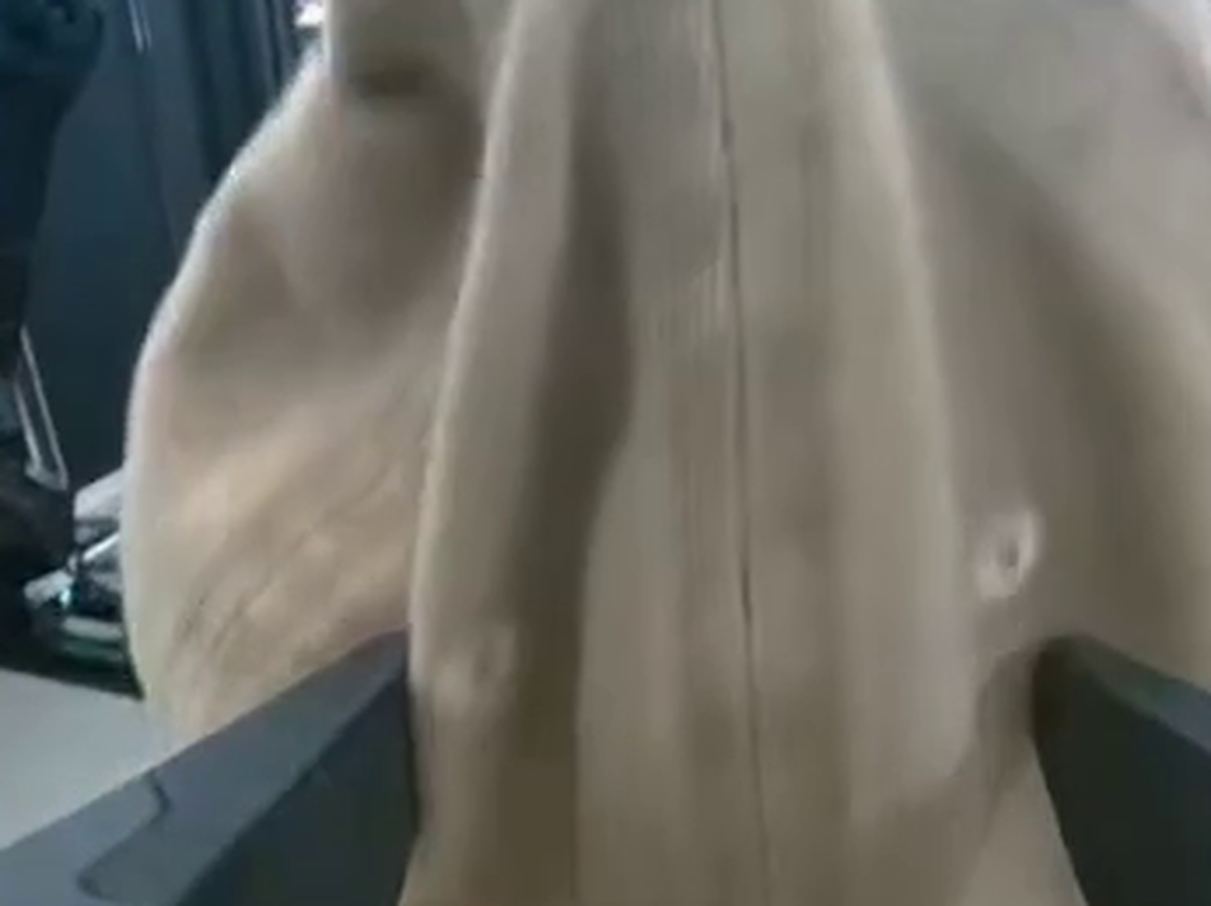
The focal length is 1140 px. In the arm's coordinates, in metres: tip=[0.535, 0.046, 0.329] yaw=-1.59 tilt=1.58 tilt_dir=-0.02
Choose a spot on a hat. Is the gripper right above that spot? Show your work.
Hat: at (733, 421)
Where the gripper would land: (736, 710)
Gap right in the image ≈ -0.002 m
Gap up in the image ≈ -0.004 m
Image right, in the arm's axes = (cos(yaw), sin(yaw)) = (cos(-1.59), sin(-1.59)) = (-0.019, -1.000)
Image up, in the arm's axes = (-sin(yaw), cos(yaw)) = (1.000, -0.019)
Move = gap right × image right + gap up × image up = -0.002 × (-0.019, -1.000) + (-0.004) × (1.000, -0.019) = (-0.004, 0.002) m
New position = tip + move = (0.535, 0.046) + (-0.004, 0.002) = (0.531, 0.048) m
Distance to move = √((-0.004)² + 0.002²) = 0.004 m
Lined up (within 0.02 m)? 0.004 < 0.02, so yes
